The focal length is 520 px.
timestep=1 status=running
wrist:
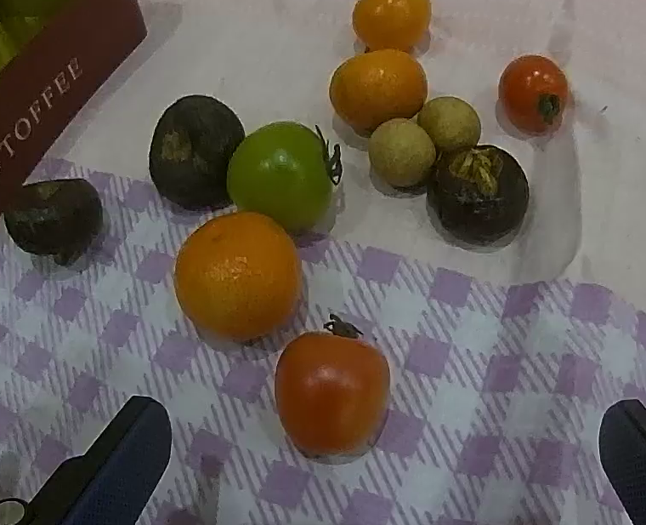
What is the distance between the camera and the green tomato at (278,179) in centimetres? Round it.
around 17 centimeters
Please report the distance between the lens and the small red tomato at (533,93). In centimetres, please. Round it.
around 19 centimeters
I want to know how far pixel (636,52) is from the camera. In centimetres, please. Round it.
around 23 centimeters
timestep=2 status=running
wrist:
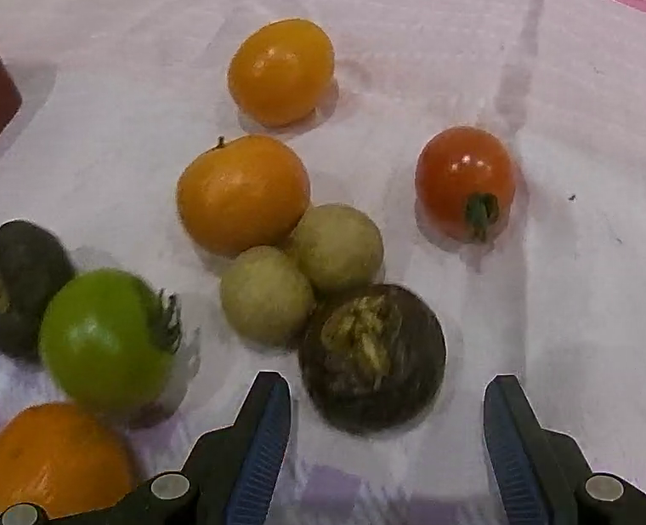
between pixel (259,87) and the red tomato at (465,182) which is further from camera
pixel (259,87)
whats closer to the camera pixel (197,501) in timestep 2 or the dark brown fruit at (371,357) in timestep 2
pixel (197,501) in timestep 2
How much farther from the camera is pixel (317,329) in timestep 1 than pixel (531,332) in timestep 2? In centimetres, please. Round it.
4 centimeters
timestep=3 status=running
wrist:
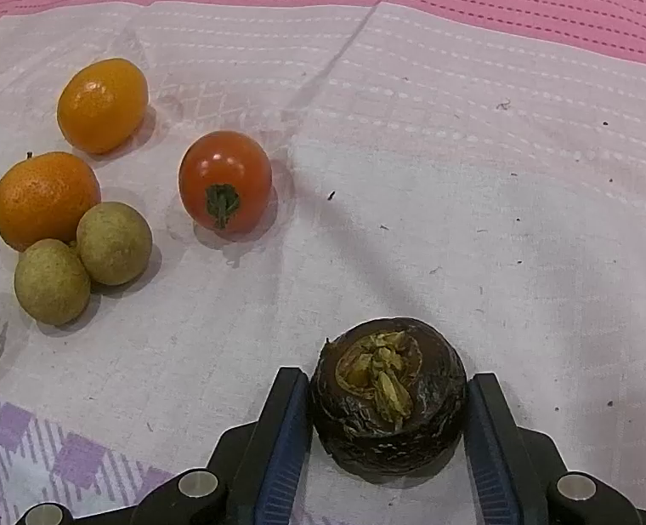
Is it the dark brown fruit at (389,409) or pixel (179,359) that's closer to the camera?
the dark brown fruit at (389,409)
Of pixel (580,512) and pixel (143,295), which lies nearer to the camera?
pixel (580,512)
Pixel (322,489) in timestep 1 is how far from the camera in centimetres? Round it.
around 14 centimeters
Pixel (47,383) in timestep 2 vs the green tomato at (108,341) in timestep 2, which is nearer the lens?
the green tomato at (108,341) in timestep 2
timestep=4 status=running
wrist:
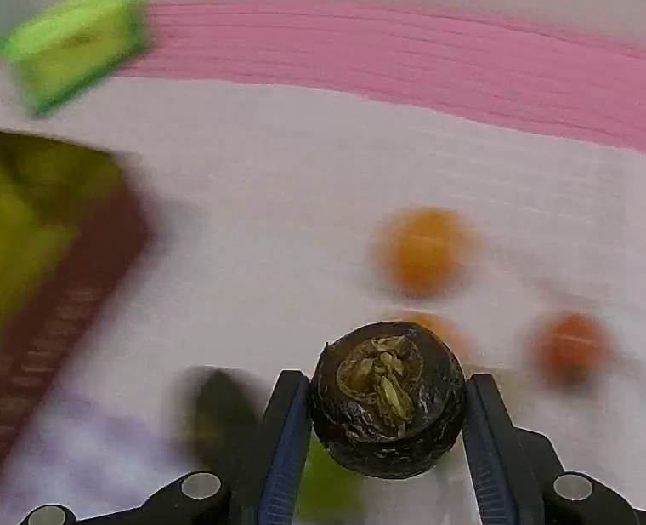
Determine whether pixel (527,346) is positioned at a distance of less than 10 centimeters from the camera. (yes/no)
no
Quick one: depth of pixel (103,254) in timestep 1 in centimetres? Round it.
around 19 centimeters
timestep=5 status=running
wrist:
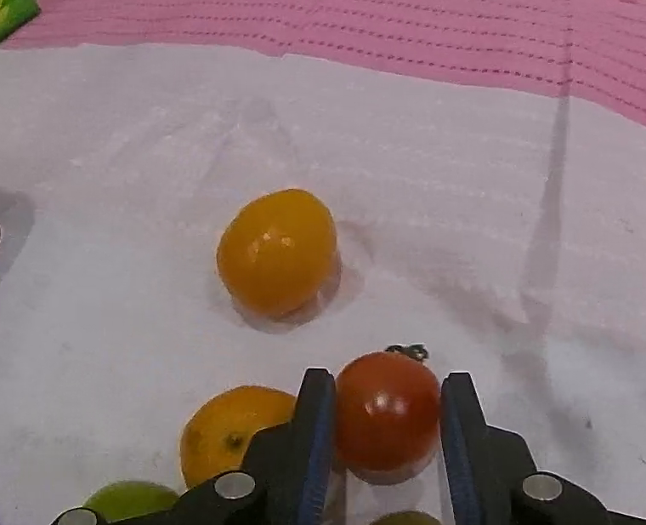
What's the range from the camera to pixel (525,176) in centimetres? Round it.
around 19 centimeters
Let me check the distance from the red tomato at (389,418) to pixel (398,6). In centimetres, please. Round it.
around 25 centimeters
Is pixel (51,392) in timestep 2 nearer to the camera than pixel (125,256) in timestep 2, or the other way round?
pixel (51,392) in timestep 2
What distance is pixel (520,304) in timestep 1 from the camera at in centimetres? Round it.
around 16 centimeters
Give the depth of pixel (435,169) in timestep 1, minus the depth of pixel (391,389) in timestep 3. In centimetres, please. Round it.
8 centimeters
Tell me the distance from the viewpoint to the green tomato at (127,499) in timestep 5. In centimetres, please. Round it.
around 11 centimeters
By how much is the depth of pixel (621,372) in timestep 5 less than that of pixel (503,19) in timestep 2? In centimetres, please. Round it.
7 centimeters
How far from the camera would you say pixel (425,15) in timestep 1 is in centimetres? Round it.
around 22 centimeters
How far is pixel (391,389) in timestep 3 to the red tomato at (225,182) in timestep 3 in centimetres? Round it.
around 8 centimeters
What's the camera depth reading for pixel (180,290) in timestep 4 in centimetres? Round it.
around 25 centimeters
